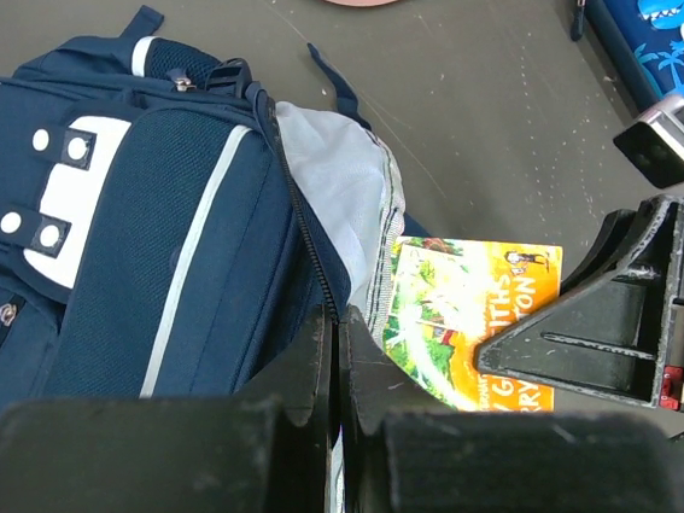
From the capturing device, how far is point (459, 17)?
458mm

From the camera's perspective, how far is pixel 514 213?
42.9cm

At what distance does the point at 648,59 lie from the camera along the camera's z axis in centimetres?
41.2

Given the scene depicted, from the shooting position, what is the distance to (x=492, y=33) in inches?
17.99

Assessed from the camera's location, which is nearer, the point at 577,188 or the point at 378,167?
the point at 378,167

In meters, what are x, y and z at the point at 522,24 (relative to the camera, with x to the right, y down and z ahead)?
(0.177, -0.226, 0.459)

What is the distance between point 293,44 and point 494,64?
19.3cm

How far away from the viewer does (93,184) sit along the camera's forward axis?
331mm

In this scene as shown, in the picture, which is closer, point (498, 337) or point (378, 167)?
point (378, 167)

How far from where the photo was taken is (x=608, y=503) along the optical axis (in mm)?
30

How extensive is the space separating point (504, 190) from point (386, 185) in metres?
0.300

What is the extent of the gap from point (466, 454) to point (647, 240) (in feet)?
0.778

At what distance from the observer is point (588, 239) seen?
0.427 m

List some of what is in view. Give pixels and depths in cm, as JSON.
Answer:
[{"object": "blue dinosaur pencil case", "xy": [666, 27], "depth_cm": 41.2}]

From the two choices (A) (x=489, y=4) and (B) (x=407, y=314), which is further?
(A) (x=489, y=4)

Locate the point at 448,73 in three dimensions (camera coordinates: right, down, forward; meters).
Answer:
(0.101, -0.175, 0.449)

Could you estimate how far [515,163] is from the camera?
0.437m

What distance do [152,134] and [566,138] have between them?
36.3 cm
